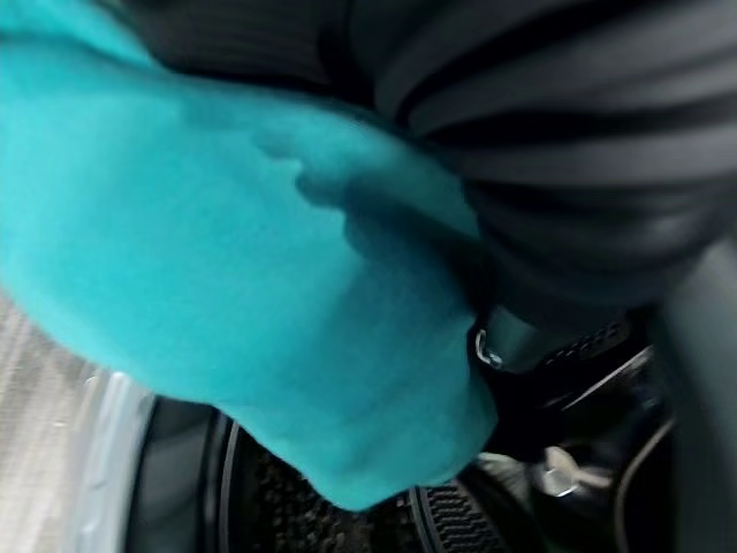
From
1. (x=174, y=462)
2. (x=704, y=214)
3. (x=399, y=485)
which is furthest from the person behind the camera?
(x=174, y=462)

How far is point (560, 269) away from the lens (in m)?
0.07

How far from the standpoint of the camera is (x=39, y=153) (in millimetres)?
71

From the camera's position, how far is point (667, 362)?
61 millimetres

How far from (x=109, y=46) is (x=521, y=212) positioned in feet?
0.27

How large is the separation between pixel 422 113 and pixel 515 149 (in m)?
0.02

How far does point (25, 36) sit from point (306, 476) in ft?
0.37

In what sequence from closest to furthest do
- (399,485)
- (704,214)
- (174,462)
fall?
(704,214)
(399,485)
(174,462)

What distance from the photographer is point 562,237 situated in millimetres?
64

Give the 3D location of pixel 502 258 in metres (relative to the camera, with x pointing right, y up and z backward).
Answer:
(0.026, 0.008, -0.074)

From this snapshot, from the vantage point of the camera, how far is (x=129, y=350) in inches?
3.33

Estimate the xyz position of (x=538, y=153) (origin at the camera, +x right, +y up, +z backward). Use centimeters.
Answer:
(2.5, 2.3, -5.6)

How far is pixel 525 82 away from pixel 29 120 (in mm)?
89

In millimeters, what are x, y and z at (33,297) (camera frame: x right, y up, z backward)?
(-82, 0, -86)

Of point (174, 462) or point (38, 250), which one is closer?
point (38, 250)

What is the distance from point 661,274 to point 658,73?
3.4 cm

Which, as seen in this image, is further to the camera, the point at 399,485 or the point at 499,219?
the point at 399,485

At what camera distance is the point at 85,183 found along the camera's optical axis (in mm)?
75

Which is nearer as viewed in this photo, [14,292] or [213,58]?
[213,58]

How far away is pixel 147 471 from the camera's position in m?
0.21

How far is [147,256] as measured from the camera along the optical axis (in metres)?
0.08

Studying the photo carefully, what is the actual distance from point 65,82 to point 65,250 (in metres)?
0.04

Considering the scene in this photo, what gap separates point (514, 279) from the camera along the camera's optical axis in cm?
7.6
